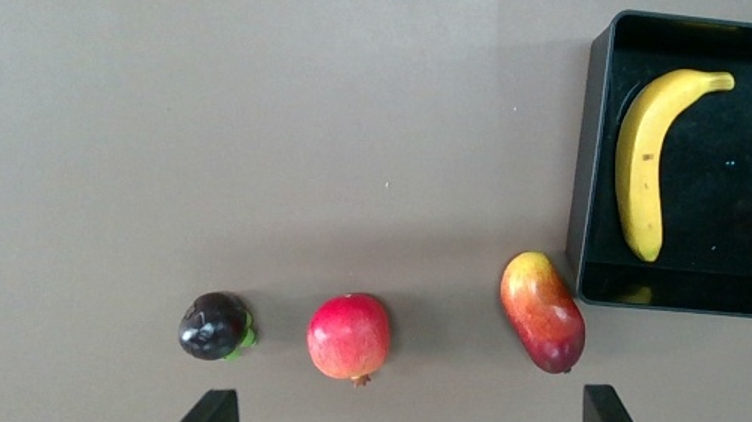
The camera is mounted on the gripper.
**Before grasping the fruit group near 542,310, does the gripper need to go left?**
nope

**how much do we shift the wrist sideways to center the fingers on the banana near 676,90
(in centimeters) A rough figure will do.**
right by 21 centimeters

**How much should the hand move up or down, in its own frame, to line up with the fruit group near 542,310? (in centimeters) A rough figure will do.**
down by 9 centimeters

